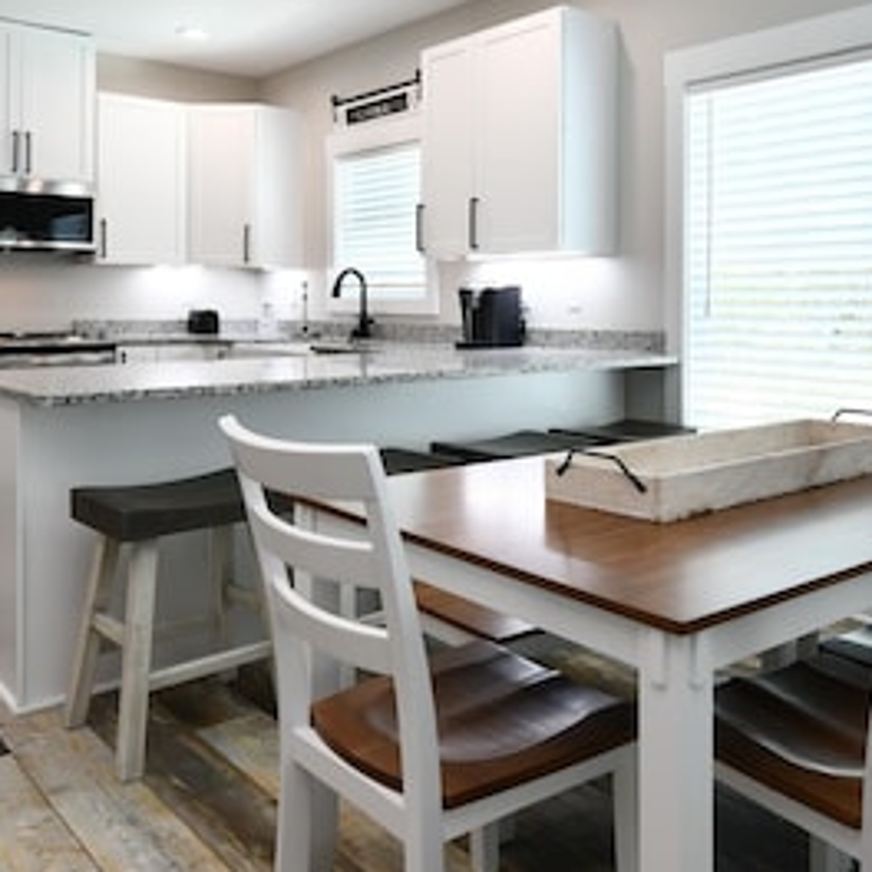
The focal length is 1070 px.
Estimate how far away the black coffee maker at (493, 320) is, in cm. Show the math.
Edge pixels: (459, 315), (526, 315)
Physical size: about 29.9 cm
Size in the image = 526 - 459 = 67 px
Depth = focal length * physical size / size in the image = 1070 * 29.9 / 67 = 477.5 cm
